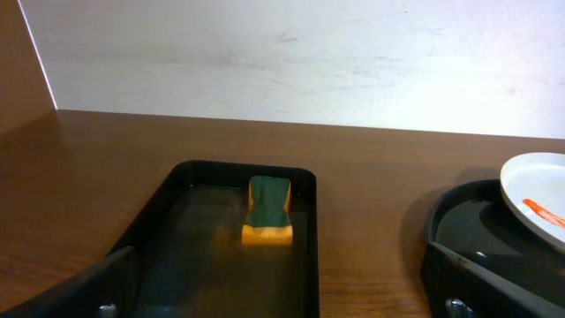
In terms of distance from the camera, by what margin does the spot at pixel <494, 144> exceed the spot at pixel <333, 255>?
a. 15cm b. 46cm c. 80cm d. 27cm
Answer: d
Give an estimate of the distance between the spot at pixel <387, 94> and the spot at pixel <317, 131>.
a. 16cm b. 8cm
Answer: a
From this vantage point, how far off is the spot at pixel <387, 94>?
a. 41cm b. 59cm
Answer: b
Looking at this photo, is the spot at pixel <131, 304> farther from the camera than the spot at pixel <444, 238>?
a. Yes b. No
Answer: b
